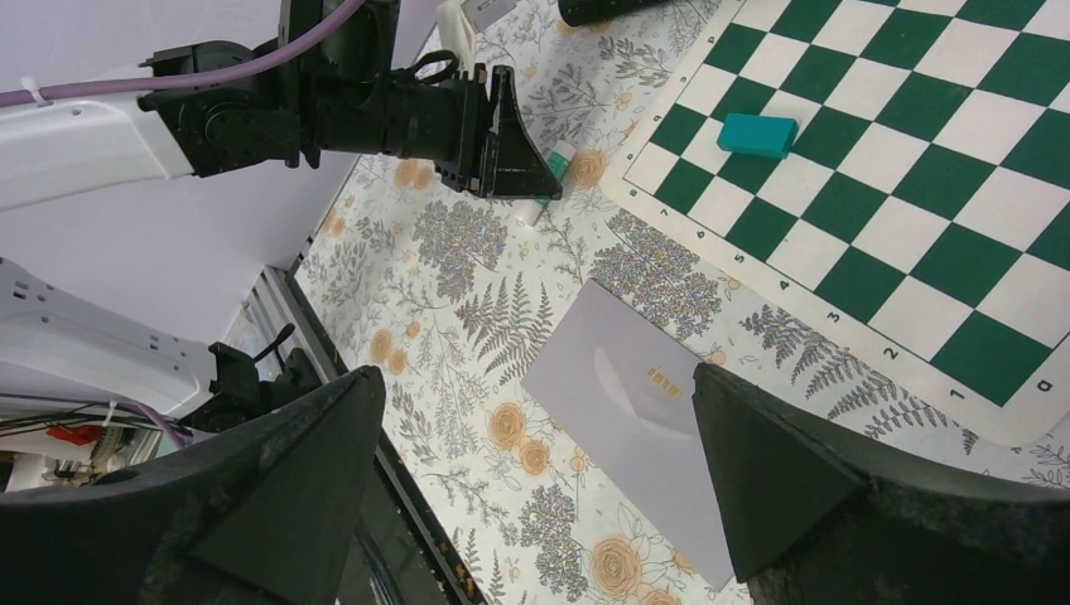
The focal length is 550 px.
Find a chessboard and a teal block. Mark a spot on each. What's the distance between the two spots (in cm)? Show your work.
Chessboard: pixel (893, 232), depth ≈ 32.5 cm
Teal block: pixel (756, 135), depth ≈ 38.2 cm
Difference across the image ≈ 9.7 cm
Depth difference = 38.2 - 32.5 = 5.7 cm
Straight-line distance = √(difference across the image² + depth difference²) = √(9.7² + 5.7²) = 11.3 cm
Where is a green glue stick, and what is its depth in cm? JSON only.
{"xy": [529, 208], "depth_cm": 51.3}
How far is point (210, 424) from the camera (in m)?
0.556
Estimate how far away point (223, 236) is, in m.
0.798
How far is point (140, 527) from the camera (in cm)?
6.0
